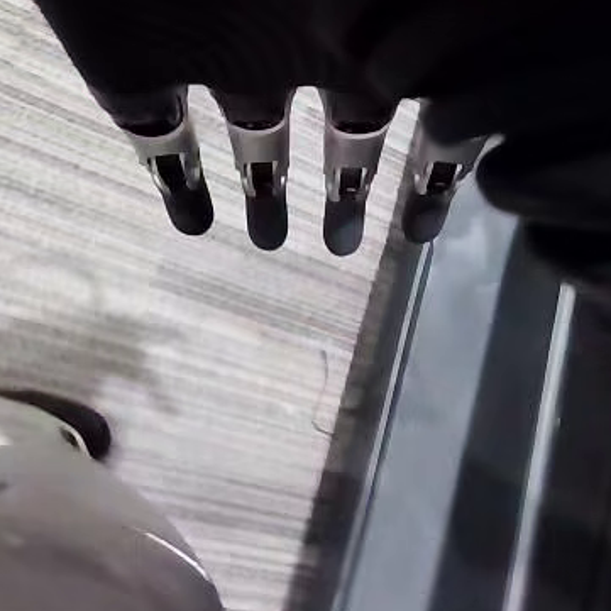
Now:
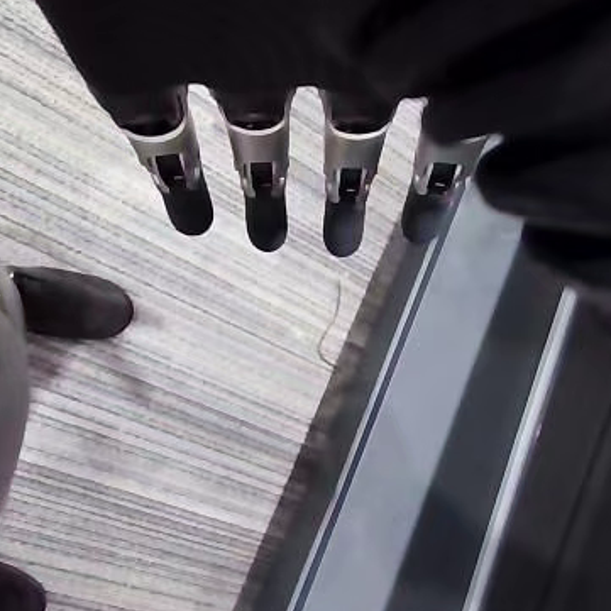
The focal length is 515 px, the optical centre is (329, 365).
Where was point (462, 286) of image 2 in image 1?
[446, 348]
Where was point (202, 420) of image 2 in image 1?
[202, 512]
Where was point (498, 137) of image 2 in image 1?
on the gripper
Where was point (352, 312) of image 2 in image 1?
[342, 377]
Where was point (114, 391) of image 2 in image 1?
hidden
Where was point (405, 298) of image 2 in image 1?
[389, 368]
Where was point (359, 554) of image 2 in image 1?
out of view
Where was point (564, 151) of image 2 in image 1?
on the gripper
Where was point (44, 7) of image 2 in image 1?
on the gripper
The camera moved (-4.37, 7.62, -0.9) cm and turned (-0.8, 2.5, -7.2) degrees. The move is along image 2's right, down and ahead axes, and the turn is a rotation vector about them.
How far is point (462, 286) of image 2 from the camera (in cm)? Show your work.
In image 1: (446, 348)
Lens distortion: small
With the camera's turn undone = (446, 348) rotated by (0.8, -2.5, 7.2) degrees = (424, 354)
Parallax in y = 354 - 286 = 68 px
Pixels from centre = 354 - 365 = -11 px
Depth = (focal length * move down - pixels from centre * move ahead) / parallax = (515 * 7.62 - (-11) * (-0.9)) / 68 = (3924.3 - 9.9) / 68 = 3914.4 / 68 = 57.6 cm
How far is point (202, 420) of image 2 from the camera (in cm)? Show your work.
In image 1: (202, 512)
Lens distortion: small
With the camera's turn undone = (202, 512) rotated by (0.8, -2.5, 7.2) degrees = (161, 487)
Parallax in y = 487 - 420 = 67 px
Pixels from centre = 487 - 365 = 122 px
Depth = (focal length * move down - pixels from centre * move ahead) / parallax = (515 * 7.62 - 122 * (-0.9)) / 67 = (3924.3 - (-109.8)) / 67 = 4034.1 / 67 = 60.2 cm
